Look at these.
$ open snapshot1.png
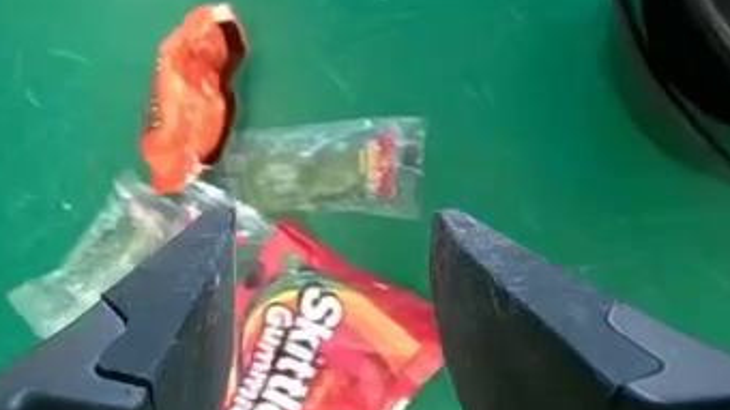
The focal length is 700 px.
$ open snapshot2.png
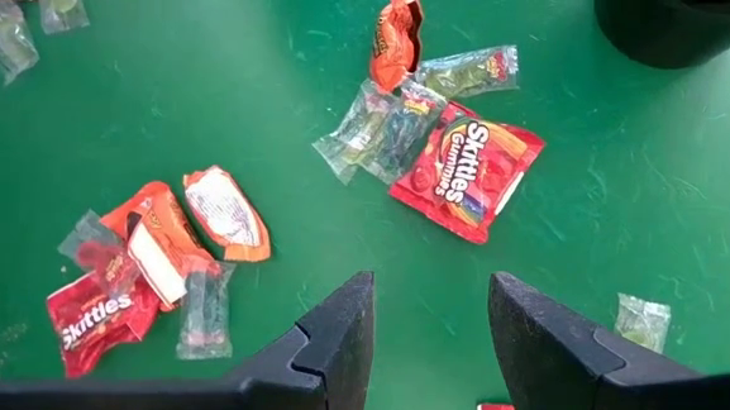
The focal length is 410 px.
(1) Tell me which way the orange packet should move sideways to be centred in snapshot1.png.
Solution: right
